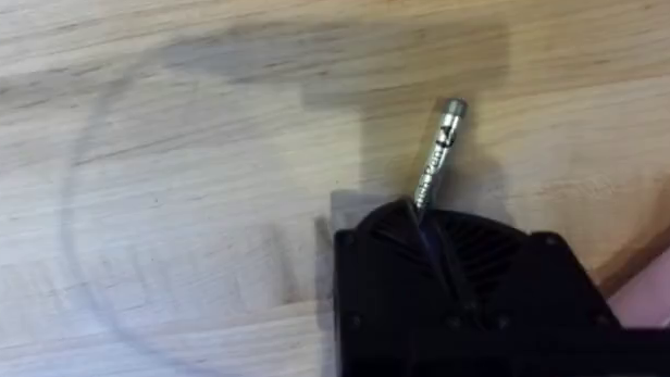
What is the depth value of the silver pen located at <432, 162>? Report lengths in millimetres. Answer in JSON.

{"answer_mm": 200}

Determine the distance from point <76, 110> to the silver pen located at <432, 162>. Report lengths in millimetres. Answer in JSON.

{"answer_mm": 177}

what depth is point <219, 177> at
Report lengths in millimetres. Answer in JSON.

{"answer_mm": 200}

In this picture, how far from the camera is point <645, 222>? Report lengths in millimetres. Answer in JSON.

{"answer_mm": 216}

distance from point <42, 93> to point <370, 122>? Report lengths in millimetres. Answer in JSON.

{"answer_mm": 160}

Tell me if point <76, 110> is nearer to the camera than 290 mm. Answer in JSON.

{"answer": true}

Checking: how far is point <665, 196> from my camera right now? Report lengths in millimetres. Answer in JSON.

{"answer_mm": 214}

